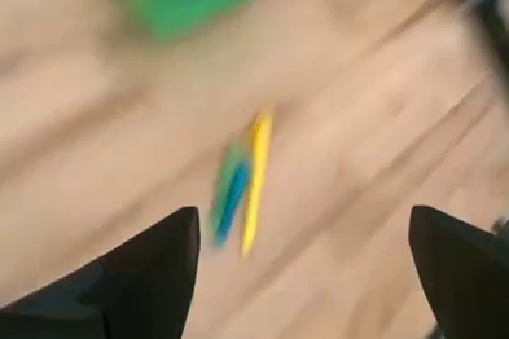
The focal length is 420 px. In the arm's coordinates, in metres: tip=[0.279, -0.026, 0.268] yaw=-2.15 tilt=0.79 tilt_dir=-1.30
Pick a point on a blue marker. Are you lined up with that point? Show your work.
Blue marker: at (238, 184)
Going straight down, the gripper lands at: (92, 238)
Offset right in the picture ≈ 0.126 m
Offset up in the picture ≈ 0.052 m
Picture right, in the arm's axes = (cos(yaw), sin(yaw)) = (cos(-2.15), sin(-2.15)) = (-0.547, -0.837)
Picture up, in the arm's axes = (-sin(yaw), cos(yaw)) = (0.837, -0.547)
Move = offset right × picture right + offset up × picture up = 0.126 × (-0.547, -0.837) + 0.052 × (0.837, -0.547) = (-0.025, -0.134) m
New position = tip + move = (0.279, -0.026) + (-0.025, -0.134) = (0.254, -0.160) m
Distance to move = √((-0.025)² + (-0.134)²) = 0.136 m
Lined up (within 0.02 m)? 0.136 ≥ 0.02, so no
